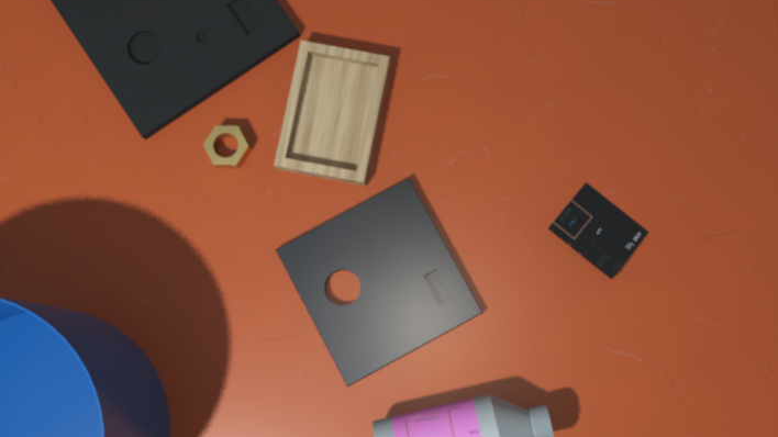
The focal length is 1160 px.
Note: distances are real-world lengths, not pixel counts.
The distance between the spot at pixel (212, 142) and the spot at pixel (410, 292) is 20.1 centimetres.
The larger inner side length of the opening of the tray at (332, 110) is 9.0 centimetres.
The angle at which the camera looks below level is 81°.
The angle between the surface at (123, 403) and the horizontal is 89°.
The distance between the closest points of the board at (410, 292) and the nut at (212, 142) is 7.4 centimetres.
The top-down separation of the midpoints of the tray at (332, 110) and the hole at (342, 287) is 14.2 centimetres.
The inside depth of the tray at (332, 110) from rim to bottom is 1.2 centimetres.
